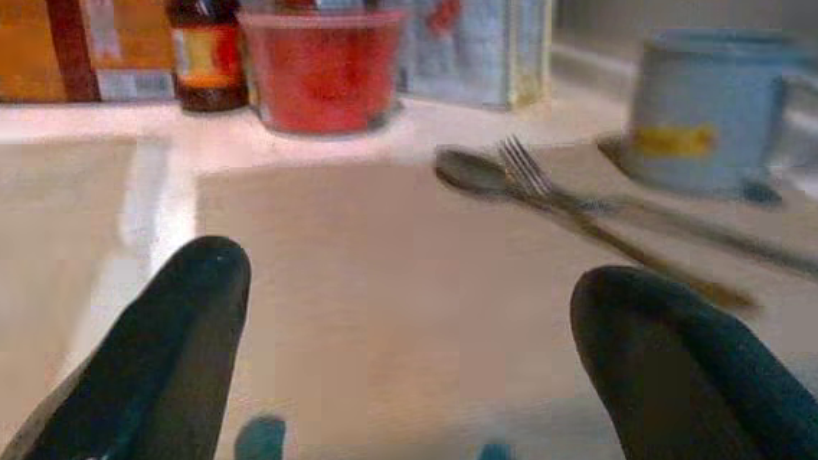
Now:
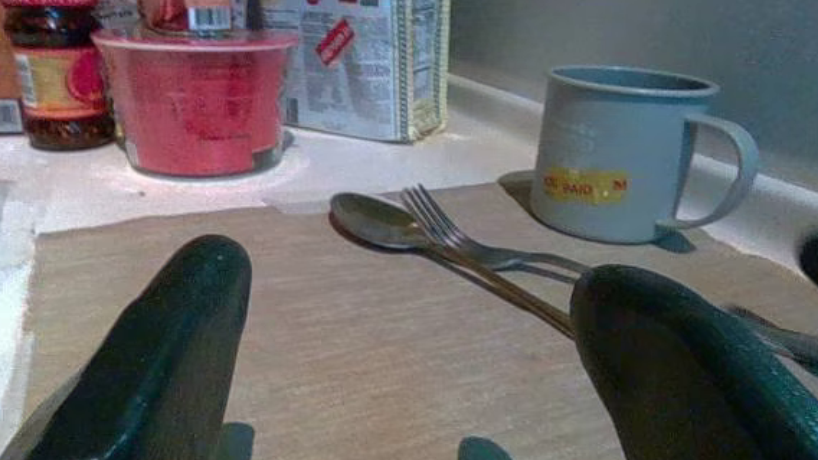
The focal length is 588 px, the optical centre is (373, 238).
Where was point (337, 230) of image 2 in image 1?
[439, 178]
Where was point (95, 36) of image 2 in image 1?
[237, 15]
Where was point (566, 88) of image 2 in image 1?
[659, 54]
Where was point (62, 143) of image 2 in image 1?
[207, 107]
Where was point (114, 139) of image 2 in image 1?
[249, 103]
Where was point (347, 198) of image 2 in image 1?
[450, 153]
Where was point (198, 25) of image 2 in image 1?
[323, 0]
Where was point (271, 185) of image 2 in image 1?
[382, 141]
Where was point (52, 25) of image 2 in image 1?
[203, 6]
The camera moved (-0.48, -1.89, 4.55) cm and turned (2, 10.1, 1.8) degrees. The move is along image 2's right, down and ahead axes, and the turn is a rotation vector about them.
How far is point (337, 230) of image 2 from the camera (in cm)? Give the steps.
Match in image 1: (439, 178)
Lens distortion: small
Without the rotation = (439, 178) rotated by (-2, -10.1, -1.8) degrees = (333, 199)
Disparity in y = 199 - 230 = -31 px
Pixels from centre = 199 - 238 = -39 px
Depth = (focal length * move down - pixels from centre * move ahead) / disparity = (588 * (-1.89) - (-39) * 4.55) / (-31) = (-1111.32 - (-177.45)) / (-31) = -933.87 / (-31) = 30.1 cm
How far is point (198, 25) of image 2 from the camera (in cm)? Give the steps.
Match in image 1: (323, 0)
Lens distortion: small
Without the rotation = (323, 0) rotated by (-2, -10.1, -1.8) degrees = (210, 20)
Disparity in x = 210 - 198 = 12 px
Pixels from centre = 210 - 373 = -163 px
Depth = (focal length * move right - pixels from centre * move ahead) / disparity = (588 * (-0.48) - (-163) * 4.55) / 12 = (-282.24 - (-741.65)) / 12 = 459.41 / 12 = 38.3 cm
